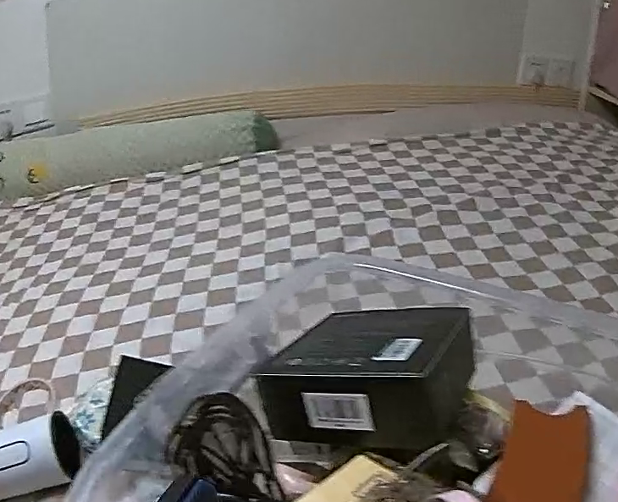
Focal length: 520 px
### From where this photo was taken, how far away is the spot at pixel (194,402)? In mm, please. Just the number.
245

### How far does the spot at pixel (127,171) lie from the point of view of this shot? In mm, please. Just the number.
1048

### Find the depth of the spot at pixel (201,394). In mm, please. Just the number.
262

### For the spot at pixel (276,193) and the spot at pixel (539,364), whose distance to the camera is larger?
spot at pixel (276,193)

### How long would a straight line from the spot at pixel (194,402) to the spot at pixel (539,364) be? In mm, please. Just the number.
197

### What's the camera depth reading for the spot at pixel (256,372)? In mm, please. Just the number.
274

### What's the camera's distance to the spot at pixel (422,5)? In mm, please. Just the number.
1129

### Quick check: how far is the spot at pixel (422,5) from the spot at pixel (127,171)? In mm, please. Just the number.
754

